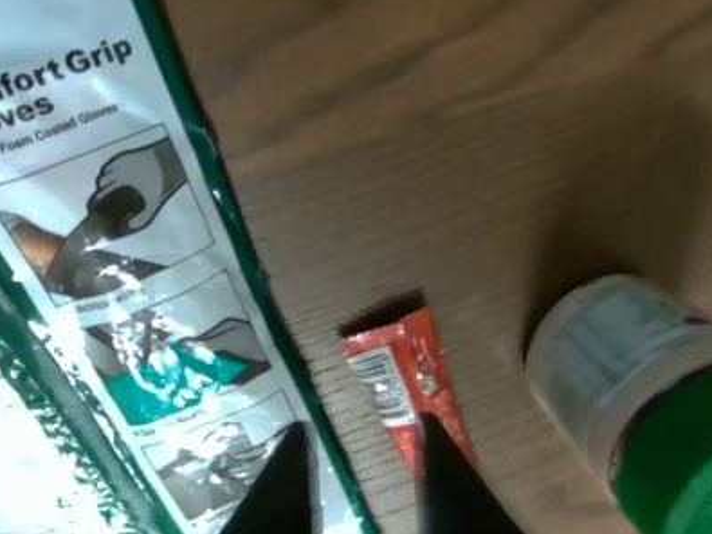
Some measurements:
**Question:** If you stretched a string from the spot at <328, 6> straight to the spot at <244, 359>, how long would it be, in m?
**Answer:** 0.111m

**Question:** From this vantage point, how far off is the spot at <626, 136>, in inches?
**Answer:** 7.9in

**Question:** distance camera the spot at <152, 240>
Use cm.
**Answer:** 16.4cm

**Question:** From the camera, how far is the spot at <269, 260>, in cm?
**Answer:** 19.2cm

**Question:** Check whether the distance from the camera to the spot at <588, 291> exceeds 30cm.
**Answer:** no

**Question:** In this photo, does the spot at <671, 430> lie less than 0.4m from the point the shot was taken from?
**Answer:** yes

